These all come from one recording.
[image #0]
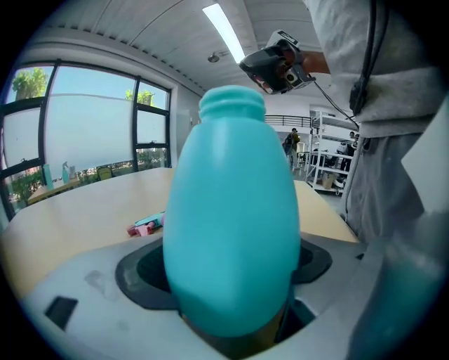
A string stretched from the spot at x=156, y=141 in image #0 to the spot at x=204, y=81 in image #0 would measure 6.9 ft.
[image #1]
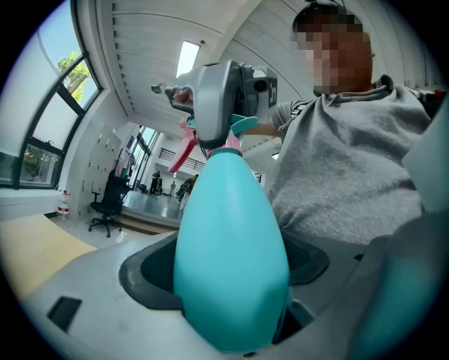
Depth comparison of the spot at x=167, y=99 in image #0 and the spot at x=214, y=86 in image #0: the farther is the spot at x=214, y=86 in image #0.
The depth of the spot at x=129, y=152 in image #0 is 5.3 ft.
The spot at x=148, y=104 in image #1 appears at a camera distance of 6.3 ft.
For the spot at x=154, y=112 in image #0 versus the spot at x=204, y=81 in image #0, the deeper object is the spot at x=204, y=81 in image #0.
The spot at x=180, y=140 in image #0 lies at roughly 7.8 ft from the camera.
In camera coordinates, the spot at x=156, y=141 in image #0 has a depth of 7.1 ft.
